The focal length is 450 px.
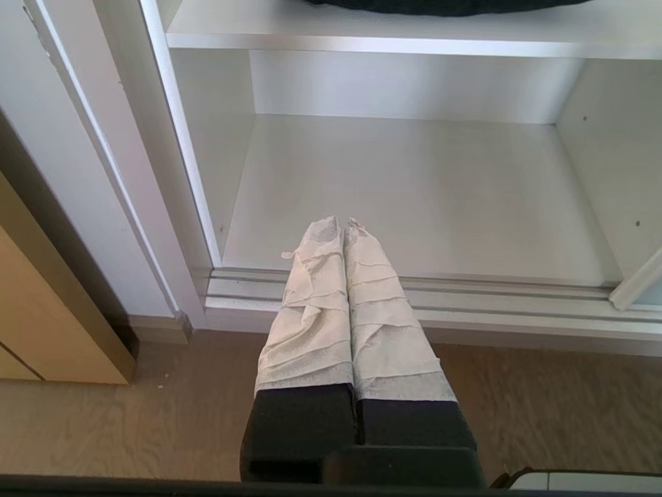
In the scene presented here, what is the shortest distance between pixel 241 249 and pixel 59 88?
547 mm

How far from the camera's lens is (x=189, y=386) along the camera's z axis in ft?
2.746

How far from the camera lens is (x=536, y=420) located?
826 mm

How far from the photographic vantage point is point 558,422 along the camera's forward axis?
82.7 centimetres

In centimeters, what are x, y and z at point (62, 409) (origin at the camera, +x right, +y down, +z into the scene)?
(-50.9, 30.5, 80.3)

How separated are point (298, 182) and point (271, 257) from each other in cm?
22.9

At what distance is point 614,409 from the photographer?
2.777ft

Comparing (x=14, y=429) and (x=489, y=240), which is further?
(x=489, y=240)

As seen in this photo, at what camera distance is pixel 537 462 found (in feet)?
2.534

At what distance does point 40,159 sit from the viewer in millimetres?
501

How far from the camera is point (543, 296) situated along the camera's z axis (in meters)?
0.901

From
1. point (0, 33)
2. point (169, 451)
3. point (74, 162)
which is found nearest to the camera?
point (0, 33)

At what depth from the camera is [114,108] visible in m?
0.460

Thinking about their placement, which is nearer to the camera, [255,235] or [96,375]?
[96,375]

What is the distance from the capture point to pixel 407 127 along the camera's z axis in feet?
3.993

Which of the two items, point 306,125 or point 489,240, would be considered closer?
point 489,240

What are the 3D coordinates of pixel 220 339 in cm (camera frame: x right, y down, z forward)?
(-22.6, 18.6, 89.7)

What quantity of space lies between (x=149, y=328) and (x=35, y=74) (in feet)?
1.810

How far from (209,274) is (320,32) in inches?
20.61

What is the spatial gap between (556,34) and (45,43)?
551mm

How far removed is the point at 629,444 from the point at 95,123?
96.8 cm

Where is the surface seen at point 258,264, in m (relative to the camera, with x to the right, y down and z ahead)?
(-0.151, 0.032, 0.920)

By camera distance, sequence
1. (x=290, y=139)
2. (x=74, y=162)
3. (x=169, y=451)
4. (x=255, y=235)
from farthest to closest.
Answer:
(x=290, y=139) → (x=255, y=235) → (x=169, y=451) → (x=74, y=162)
